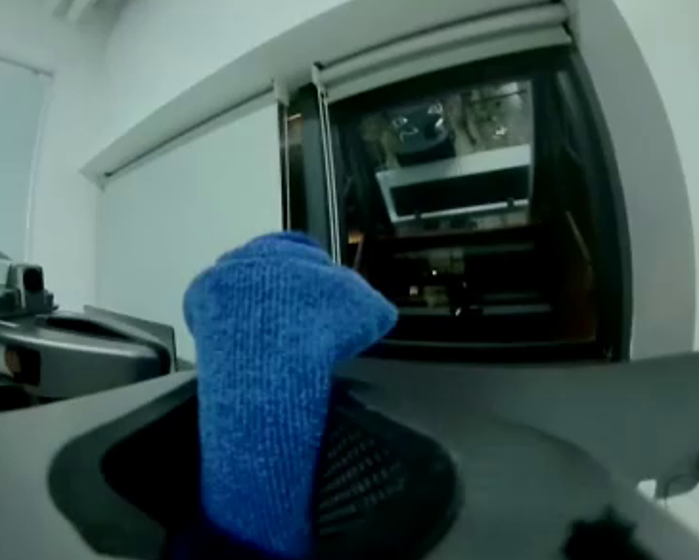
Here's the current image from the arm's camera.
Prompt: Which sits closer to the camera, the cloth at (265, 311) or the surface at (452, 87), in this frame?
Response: cloth at (265, 311)

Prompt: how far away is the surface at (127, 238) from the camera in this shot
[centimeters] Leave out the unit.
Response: 109.5

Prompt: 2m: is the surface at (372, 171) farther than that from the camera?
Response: No

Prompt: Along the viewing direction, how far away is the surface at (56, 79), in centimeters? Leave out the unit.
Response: 81.6

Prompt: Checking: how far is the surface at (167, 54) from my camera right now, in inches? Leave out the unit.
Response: 29.7

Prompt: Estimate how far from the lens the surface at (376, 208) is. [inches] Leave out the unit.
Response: 42.7

